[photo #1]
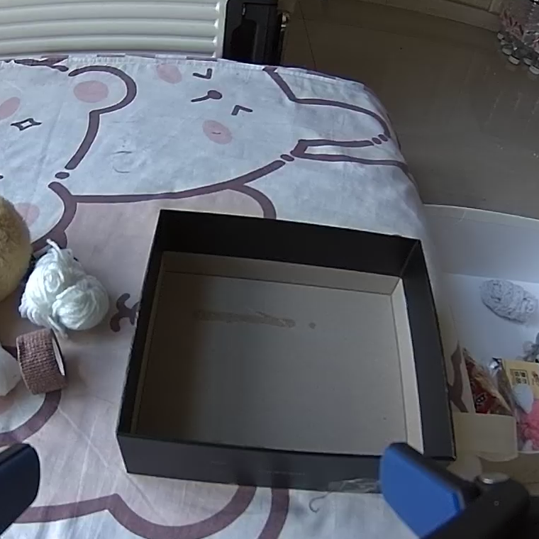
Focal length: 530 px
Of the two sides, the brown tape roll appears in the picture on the left.
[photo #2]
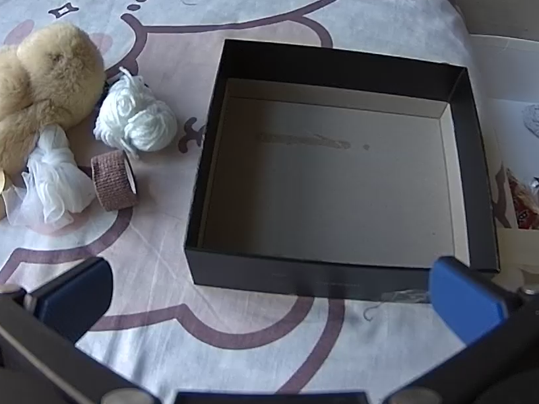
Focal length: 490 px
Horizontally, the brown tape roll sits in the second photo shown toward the left.
